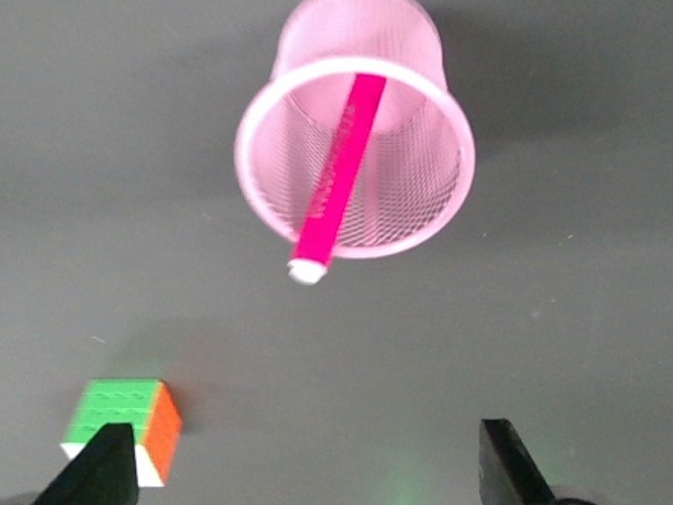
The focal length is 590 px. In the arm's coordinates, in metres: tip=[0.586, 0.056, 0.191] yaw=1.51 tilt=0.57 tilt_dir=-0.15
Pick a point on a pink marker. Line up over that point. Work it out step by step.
Pink marker: at (309, 260)
Going straight down, the gripper lands at: (331, 264)
Gap right in the image ≈ -0.008 m
Gap up in the image ≈ 0.005 m
Image right, in the arm's axes = (cos(yaw), sin(yaw)) = (cos(1.51), sin(1.51)) = (0.061, 0.998)
Image up, in the arm's axes = (-sin(yaw), cos(yaw)) = (-0.998, 0.061)
Move = gap right × image right + gap up × image up = -0.008 × (0.061, 0.998) + 0.005 × (-0.998, 0.061) = (-0.005, -0.008) m
Target = tip + move = (0.586, 0.056) + (-0.005, -0.008) = (0.581, 0.048) m
Length of the move = √((-0.005)² + (-0.008)²) = 0.009 m
Already lined up (within 0.02 m)? 0.009 < 0.02, so yes
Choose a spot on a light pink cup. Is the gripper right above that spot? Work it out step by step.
Light pink cup: at (358, 26)
Going straight down, the gripper lands at: (331, 264)
Gap right in the image ≈ 0.008 m
Gap up in the image ≈ 0.077 m
Image right, in the arm's axes = (cos(yaw), sin(yaw)) = (cos(1.51), sin(1.51)) = (0.061, 0.998)
Image up, in the arm's axes = (-sin(yaw), cos(yaw)) = (-0.998, 0.061)
Move = gap right × image right + gap up × image up = 0.008 × (0.061, 0.998) + 0.077 × (-0.998, 0.061) = (-0.076, 0.013) m
Target = tip + move = (0.586, 0.056) + (-0.076, 0.013) = (0.510, 0.069) m
Length of the move = √((-0.076)² + 0.013²) = 0.077 m
Lined up (within 0.02 m)? 0.077 ≥ 0.02, so no
